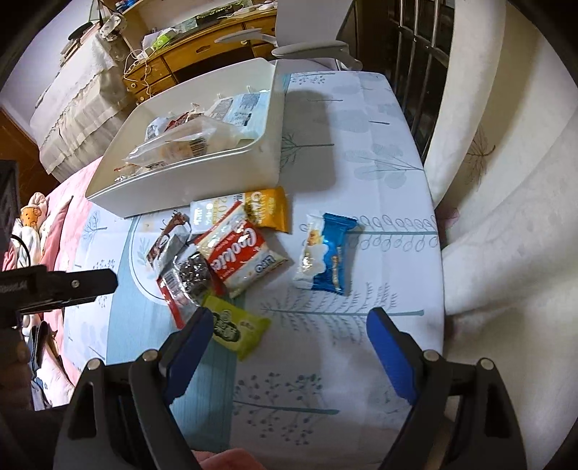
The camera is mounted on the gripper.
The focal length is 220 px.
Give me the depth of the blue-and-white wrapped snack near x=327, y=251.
0.204 m.
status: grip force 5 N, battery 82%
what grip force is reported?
The reported grip force is 5 N.
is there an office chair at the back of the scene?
Yes, part of a grey chair is visible behind the table.
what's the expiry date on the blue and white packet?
I can't tell, no expiry date is readable in the photo.
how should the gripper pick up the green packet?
Close gently on its sealed edges so the contents don't get crushed.
